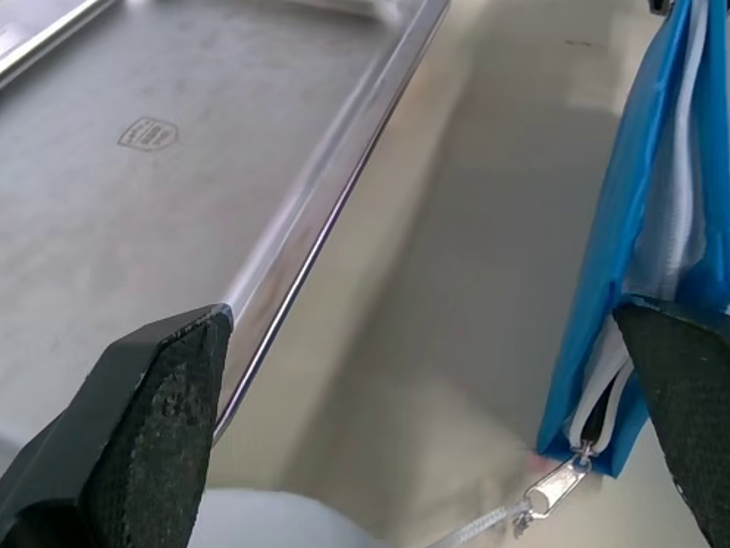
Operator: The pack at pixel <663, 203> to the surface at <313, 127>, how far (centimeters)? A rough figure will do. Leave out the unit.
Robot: 17
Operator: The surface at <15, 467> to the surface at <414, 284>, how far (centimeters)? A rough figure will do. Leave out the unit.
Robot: 14
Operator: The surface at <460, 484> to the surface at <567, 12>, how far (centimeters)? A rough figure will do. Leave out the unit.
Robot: 26
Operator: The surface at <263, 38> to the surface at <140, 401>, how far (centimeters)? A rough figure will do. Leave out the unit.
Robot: 26
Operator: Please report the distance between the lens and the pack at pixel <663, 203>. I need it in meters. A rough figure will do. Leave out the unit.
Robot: 0.10
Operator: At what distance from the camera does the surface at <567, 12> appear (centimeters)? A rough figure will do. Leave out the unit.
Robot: 30
